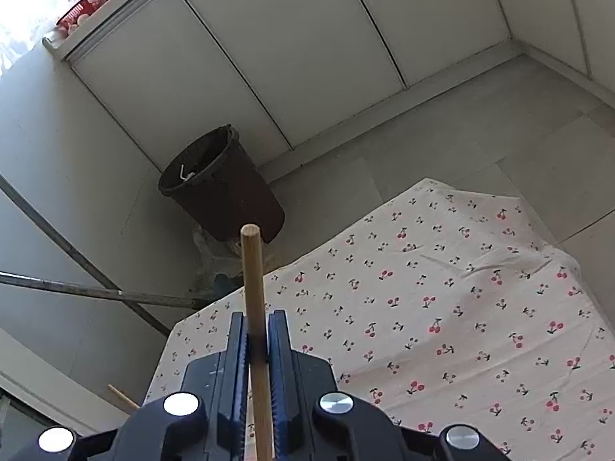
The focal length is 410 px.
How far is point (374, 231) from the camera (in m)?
0.532
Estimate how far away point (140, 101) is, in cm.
113.4
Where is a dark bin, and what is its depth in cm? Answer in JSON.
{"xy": [227, 194], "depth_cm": 101.4}
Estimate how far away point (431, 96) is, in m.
1.127
